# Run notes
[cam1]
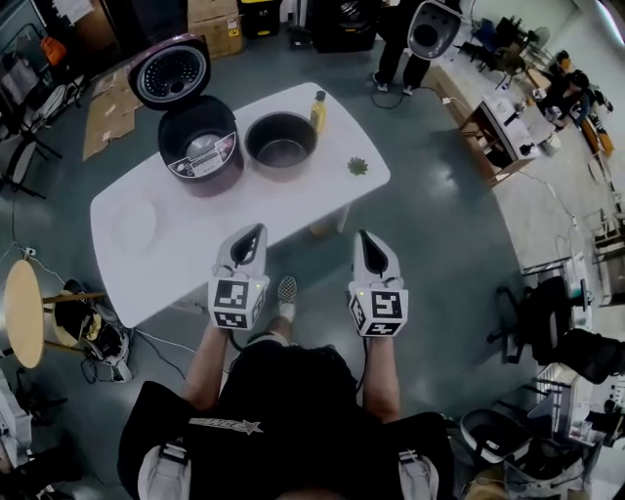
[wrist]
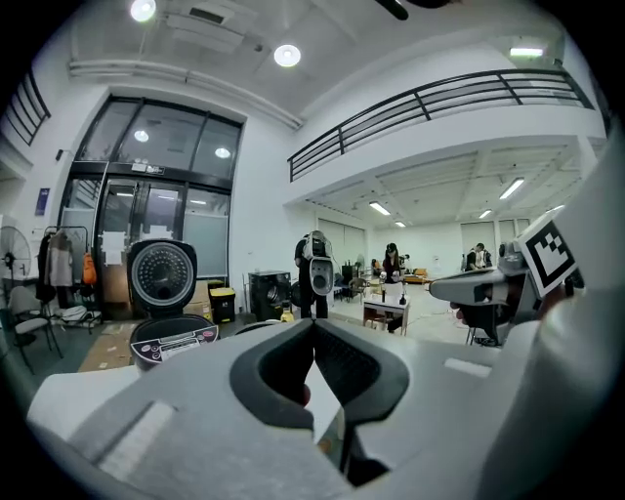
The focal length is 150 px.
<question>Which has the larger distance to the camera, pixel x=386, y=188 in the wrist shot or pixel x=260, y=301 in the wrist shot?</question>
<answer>Pixel x=386, y=188 in the wrist shot.</answer>
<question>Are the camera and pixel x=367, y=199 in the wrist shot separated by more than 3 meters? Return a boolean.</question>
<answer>True</answer>
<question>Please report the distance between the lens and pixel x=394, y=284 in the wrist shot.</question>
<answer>2.08 meters.</answer>
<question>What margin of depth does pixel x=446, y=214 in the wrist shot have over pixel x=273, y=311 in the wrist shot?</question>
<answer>1.94 meters.</answer>
